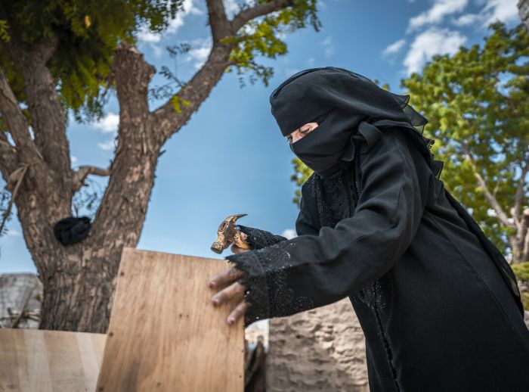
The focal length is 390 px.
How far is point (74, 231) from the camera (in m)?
3.184
